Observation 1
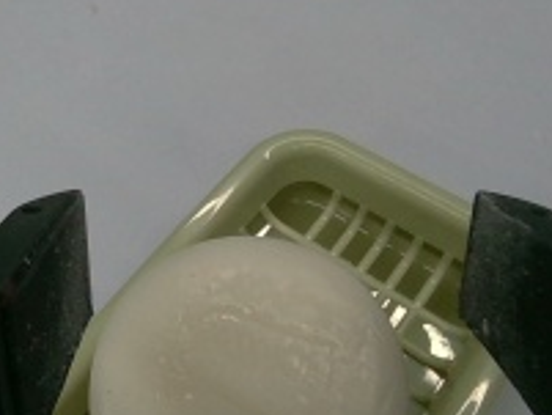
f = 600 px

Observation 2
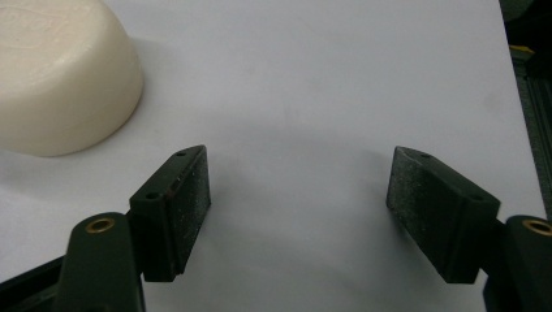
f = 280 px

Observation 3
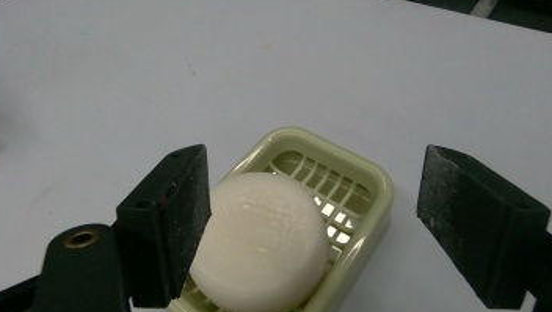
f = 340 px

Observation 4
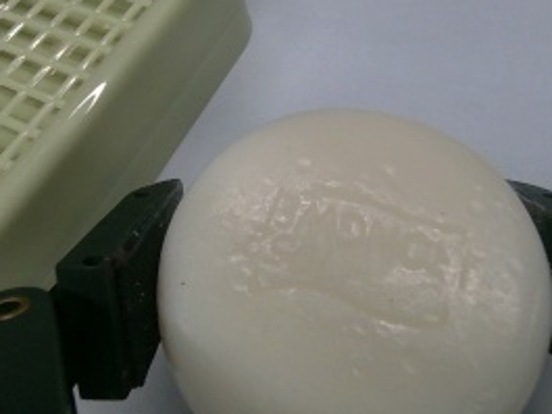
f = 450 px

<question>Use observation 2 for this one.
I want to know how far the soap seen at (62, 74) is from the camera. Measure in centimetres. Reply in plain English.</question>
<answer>The camera sees the soap seen at (62, 74) at a depth of 8.8 centimeters.</answer>
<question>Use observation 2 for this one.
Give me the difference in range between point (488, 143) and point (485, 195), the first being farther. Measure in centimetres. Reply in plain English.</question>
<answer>Along the optical axis, point (488, 143) lies beyond point (485, 195) by 5.8 centimeters.</answer>
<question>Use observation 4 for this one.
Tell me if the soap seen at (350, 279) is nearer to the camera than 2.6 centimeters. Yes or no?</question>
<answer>No.</answer>
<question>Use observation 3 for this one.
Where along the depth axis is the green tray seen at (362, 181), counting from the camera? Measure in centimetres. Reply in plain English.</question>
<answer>The photo places the green tray seen at (362, 181) at a depth of 18.9 centimeters.</answer>
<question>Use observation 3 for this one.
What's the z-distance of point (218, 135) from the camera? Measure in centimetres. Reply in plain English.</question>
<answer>Relative to the camera, point (218, 135) sits at a depth of 25.8 centimeters.</answer>
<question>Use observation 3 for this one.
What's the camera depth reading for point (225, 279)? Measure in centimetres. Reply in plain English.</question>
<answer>The estimated depth of point (225, 279) from the camera is 14.1 centimeters.</answer>
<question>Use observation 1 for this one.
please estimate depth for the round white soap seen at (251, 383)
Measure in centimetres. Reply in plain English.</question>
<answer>The depth at the round white soap seen at (251, 383) is 11.5 centimeters.</answer>
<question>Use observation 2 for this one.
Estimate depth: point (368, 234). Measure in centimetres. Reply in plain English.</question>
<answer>The camera sees point (368, 234) at a depth of 10.2 centimeters.</answer>
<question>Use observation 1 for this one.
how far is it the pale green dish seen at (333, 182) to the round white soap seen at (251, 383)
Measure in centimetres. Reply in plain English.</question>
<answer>The Euclidean distance from the pale green dish seen at (333, 182) to the round white soap seen at (251, 383) measures 7.5 centimeters.</answer>
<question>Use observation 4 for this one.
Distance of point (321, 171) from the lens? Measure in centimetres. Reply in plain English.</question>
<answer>By my estimate, point (321, 171) is 7.0 centimeters from the camera.</answer>
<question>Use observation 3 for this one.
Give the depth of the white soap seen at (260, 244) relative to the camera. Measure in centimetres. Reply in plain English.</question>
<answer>The depth of the white soap seen at (260, 244) is 14.6 centimeters.</answer>
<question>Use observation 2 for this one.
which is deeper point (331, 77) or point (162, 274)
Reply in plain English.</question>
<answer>Of point (331, 77) and point (162, 274), the camera is farther from point (331, 77).</answer>
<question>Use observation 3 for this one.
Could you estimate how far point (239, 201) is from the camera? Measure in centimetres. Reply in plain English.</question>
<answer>From where the picture was taken, point (239, 201) is about 16.0 centimeters away.</answer>
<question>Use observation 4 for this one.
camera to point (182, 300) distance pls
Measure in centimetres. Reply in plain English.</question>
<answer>Measured from the camera, point (182, 300) is 6.9 centimeters away.</answer>
